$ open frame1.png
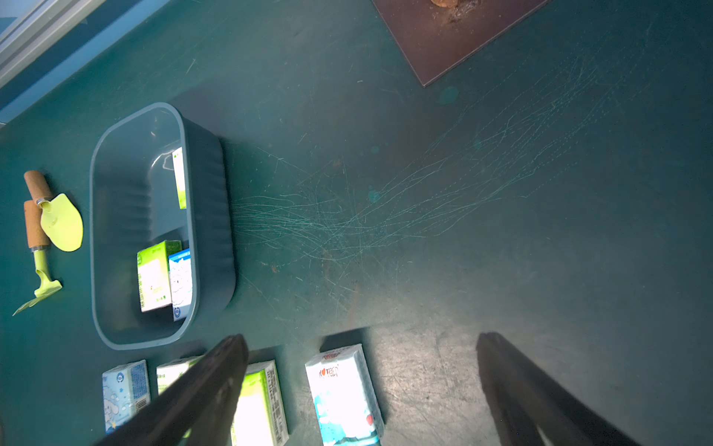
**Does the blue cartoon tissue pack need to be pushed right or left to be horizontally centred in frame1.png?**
right

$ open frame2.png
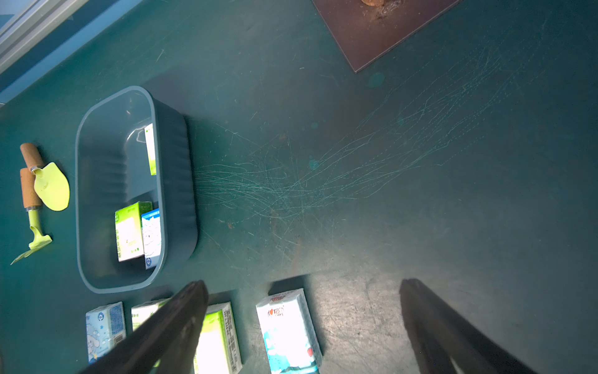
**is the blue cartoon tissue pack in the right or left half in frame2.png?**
left

